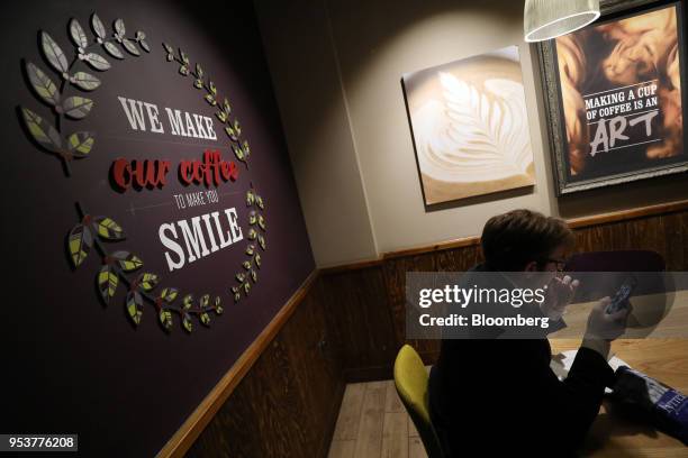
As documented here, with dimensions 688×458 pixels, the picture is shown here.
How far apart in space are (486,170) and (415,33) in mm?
1011

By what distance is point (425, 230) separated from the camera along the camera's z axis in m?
2.48

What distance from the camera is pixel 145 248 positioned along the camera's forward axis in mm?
958

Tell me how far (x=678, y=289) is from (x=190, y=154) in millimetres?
2046

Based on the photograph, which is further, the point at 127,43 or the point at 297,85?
the point at 297,85

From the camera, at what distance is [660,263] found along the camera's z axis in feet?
4.84

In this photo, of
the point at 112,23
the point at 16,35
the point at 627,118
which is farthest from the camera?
the point at 627,118

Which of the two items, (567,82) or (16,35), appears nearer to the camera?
(16,35)

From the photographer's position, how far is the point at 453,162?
2.33 metres

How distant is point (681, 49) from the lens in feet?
6.59

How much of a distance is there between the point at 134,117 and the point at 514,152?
84.7 inches

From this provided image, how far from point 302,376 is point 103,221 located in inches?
55.5

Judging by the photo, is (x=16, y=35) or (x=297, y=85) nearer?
(x=16, y=35)

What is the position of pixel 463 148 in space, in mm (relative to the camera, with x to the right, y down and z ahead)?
(800, -537, 2299)

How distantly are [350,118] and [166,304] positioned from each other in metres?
1.80

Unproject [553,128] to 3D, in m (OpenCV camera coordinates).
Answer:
(1.34, -0.64, 2.19)

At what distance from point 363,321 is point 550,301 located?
1.52m

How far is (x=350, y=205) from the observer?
246 centimetres

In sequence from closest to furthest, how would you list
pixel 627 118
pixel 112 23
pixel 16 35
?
pixel 16 35 < pixel 112 23 < pixel 627 118

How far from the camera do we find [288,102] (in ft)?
7.78

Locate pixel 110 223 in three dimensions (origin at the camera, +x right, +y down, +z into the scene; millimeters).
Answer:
(-586, -13, 864)

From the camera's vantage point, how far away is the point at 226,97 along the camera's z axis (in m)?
1.63

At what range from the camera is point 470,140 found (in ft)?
7.50
